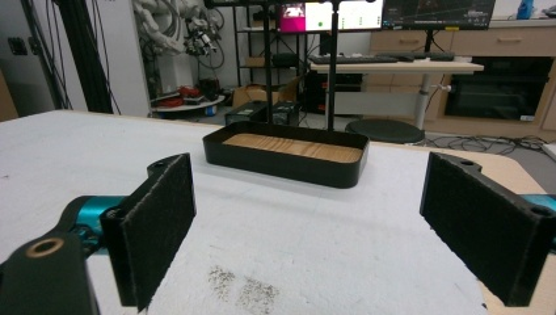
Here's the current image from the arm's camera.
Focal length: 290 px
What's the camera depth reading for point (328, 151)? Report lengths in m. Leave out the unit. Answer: 0.37
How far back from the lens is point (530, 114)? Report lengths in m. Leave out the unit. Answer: 2.12
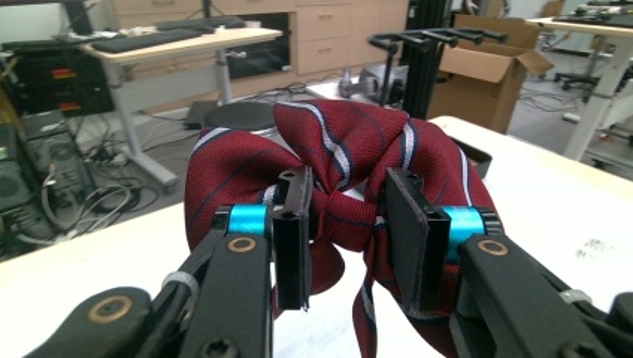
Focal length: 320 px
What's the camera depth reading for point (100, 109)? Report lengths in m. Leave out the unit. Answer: 2.24
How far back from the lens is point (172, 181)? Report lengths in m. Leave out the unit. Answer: 1.50
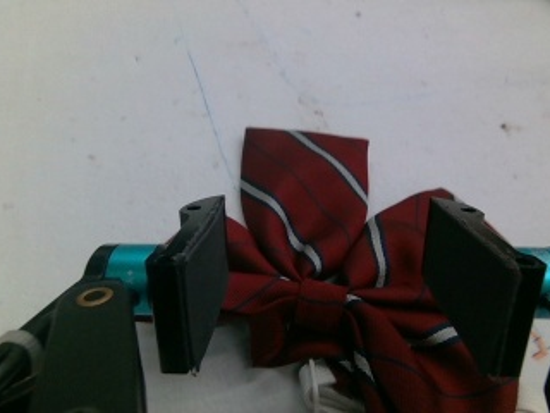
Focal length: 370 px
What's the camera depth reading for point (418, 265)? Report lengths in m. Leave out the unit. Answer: 0.14
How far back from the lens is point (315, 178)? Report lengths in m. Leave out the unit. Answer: 0.17
